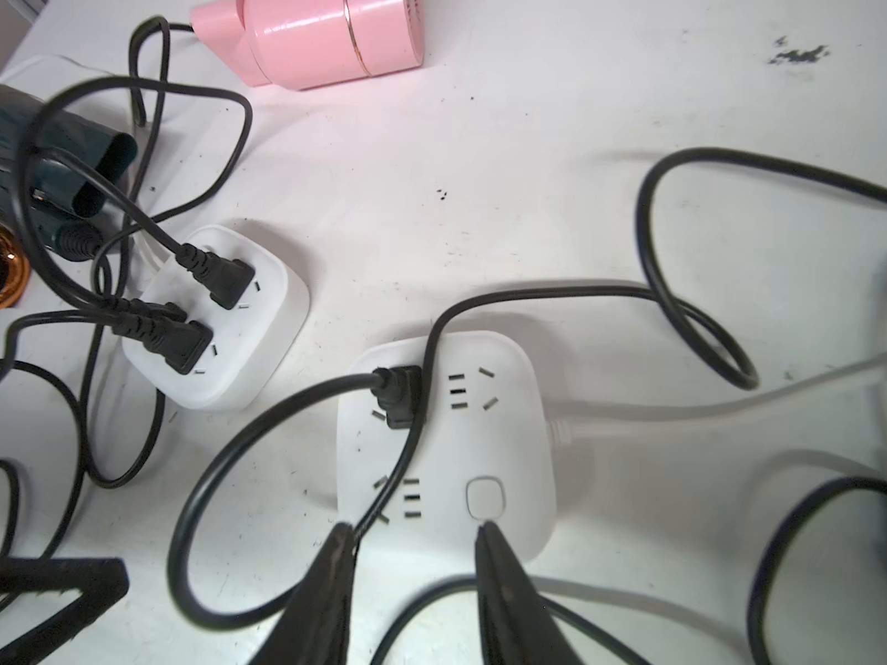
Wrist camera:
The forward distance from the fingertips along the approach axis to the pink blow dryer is 25.0 cm.
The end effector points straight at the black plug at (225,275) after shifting 10.7 cm left and 1.9 cm up.
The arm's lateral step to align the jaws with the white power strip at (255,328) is 9.0 cm left.
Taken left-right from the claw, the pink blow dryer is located 8.1 cm left.
